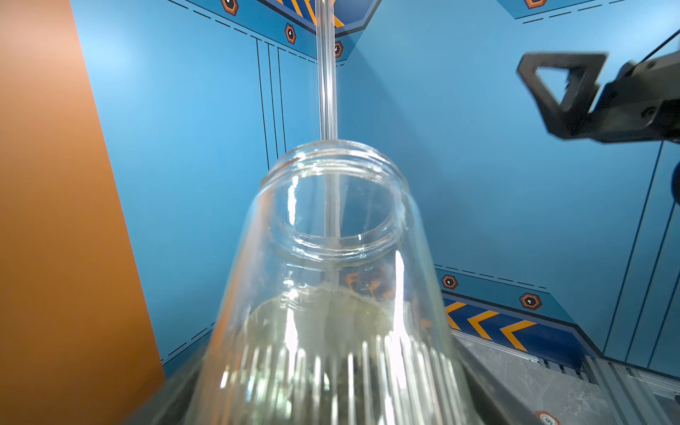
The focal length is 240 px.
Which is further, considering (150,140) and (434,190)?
(434,190)

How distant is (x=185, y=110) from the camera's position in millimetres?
438

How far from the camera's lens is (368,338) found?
0.063m

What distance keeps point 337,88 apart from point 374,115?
0.159 meters

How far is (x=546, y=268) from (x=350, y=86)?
72.3cm

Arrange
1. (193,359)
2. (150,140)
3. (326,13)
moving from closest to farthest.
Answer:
(193,359) → (150,140) → (326,13)

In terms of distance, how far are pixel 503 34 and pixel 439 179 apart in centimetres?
33.9

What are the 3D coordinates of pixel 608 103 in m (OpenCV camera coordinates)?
(0.240, -0.085, 0.206)

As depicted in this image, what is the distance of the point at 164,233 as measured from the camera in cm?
42.9

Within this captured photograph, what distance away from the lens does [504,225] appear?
2.075ft

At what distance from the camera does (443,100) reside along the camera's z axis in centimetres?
63.7

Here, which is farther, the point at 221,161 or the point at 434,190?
the point at 434,190

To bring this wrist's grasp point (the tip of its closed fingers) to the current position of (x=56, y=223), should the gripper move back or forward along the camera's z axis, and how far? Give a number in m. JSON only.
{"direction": "forward", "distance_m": 0.220}

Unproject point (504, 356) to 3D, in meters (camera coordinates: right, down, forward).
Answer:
(0.444, 0.358, 0.613)

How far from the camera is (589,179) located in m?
0.529

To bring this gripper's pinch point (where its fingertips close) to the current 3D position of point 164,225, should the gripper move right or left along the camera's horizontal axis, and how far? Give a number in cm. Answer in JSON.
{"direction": "left", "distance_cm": 30.2}

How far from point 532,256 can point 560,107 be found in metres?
0.550

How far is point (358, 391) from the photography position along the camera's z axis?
0.064m

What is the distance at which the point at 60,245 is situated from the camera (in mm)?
319

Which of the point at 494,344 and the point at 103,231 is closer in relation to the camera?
the point at 103,231

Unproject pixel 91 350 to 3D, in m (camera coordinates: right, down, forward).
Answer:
(-0.364, 0.200, 0.358)

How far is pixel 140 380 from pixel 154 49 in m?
0.532

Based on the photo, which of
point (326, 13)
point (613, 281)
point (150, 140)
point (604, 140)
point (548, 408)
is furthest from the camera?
point (326, 13)

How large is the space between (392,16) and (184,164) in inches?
25.37

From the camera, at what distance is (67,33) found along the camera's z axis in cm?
30.6

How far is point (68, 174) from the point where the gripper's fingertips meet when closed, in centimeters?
43.1

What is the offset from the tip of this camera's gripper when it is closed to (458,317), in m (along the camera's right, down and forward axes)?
(0.400, 0.275, 0.661)
